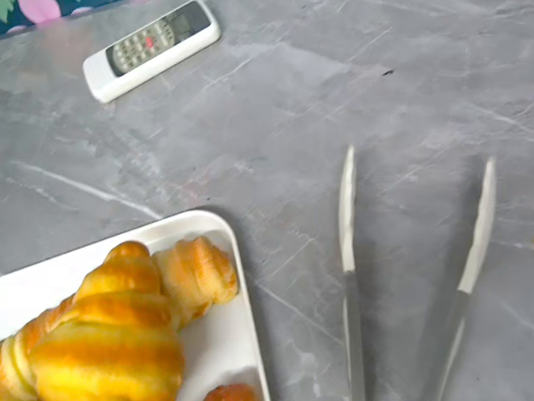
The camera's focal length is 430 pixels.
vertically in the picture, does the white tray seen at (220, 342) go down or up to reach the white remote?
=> Up
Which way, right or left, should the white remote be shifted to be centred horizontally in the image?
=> Right
